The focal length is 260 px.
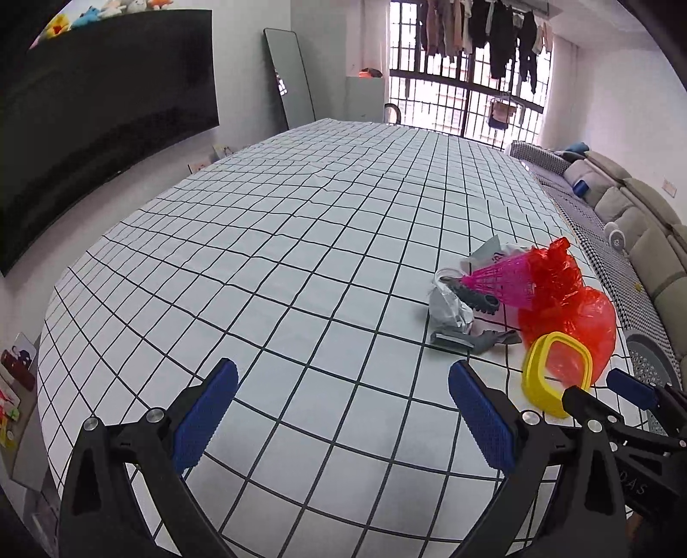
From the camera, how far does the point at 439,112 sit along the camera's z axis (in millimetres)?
3017

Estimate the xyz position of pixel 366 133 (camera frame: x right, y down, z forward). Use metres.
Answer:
(0.072, -0.498, 0.746)

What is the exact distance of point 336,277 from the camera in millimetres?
256

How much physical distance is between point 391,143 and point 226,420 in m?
0.732

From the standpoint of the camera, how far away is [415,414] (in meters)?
0.160

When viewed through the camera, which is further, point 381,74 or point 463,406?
point 381,74

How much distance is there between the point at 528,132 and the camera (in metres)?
2.626

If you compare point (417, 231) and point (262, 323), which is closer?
point (262, 323)

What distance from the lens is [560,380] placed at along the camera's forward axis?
16.5 cm

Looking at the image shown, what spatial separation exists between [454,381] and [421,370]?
8.1cm

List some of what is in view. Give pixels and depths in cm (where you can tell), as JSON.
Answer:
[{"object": "dark TV", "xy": [86, 129]}, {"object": "checked tablecloth", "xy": [301, 215], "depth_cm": 34.2}, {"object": "red bag", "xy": [563, 301], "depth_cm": 16.4}]

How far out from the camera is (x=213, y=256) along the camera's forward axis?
281mm

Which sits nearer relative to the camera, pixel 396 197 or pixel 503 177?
pixel 396 197

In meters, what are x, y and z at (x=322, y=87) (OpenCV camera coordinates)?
(-0.189, -1.732, 1.800)

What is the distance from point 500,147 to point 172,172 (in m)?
3.859

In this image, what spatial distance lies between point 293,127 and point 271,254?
2.016 metres

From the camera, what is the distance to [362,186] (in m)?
0.417

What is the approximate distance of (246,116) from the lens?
4.900 feet
